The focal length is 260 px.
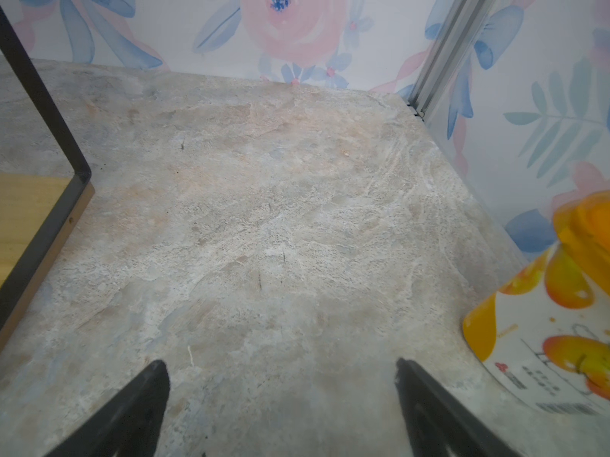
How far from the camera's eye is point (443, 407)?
7.2 centimetres

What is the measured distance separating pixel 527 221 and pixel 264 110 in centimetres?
33.5

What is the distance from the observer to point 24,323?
135mm

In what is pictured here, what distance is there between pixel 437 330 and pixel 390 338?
0.037 m

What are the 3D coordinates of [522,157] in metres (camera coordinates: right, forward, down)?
(0.253, 0.324, -0.078)

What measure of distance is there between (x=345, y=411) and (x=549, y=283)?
0.119m

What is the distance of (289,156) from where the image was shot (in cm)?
27.6

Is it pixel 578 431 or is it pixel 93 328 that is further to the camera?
pixel 578 431

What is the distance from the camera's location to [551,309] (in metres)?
0.134

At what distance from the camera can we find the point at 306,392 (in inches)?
5.83

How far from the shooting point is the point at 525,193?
320 mm

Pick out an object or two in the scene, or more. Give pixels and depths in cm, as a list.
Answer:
- yellow-lidded cup [578,309]: 12.4 cm

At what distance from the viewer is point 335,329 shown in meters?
0.174

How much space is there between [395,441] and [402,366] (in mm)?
79

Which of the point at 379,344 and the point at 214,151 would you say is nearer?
the point at 379,344

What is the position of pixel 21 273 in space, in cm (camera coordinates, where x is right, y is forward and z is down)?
(-16.9, 13.8, 2.5)

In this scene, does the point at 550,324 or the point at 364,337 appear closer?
the point at 550,324

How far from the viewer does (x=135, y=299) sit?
0.513ft
